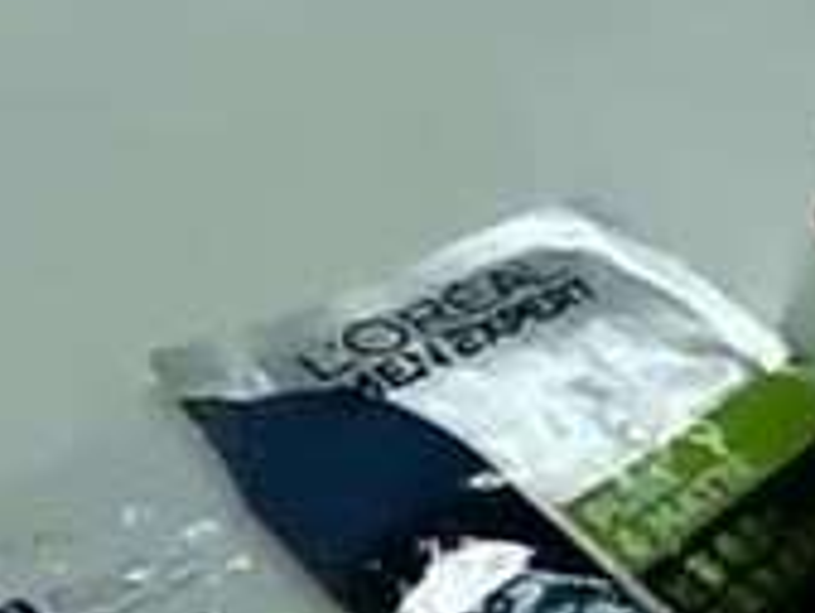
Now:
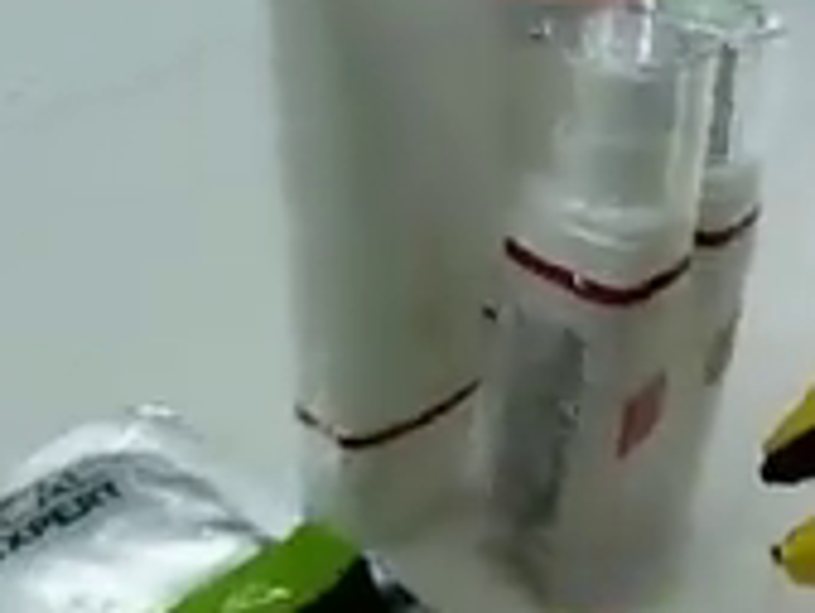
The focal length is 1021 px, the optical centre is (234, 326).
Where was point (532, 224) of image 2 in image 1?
out of view
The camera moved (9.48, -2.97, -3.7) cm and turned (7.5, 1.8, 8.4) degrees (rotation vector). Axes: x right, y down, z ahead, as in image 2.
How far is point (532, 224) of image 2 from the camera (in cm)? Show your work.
In image 1: out of view, so can't triangulate
Estimated depth ≈ 16.9 cm
